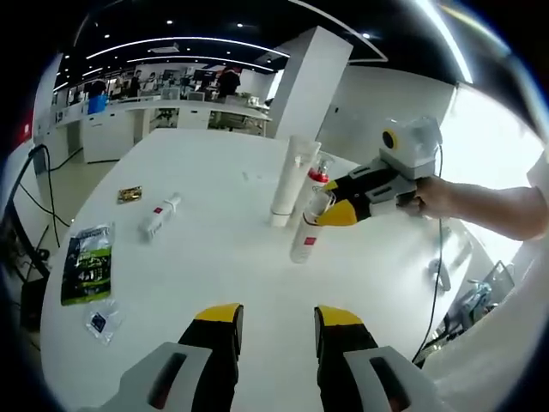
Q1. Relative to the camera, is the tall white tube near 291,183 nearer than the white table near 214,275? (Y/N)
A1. N

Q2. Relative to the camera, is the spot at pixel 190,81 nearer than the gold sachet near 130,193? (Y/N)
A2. N

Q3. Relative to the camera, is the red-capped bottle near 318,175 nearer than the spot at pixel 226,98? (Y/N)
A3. Y

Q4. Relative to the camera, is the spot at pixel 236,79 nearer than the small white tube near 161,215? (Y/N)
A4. N

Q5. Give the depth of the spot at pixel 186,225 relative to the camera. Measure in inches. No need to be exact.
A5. Estimated at 12 inches.

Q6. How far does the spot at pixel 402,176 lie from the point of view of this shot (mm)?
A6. 180 millimeters.

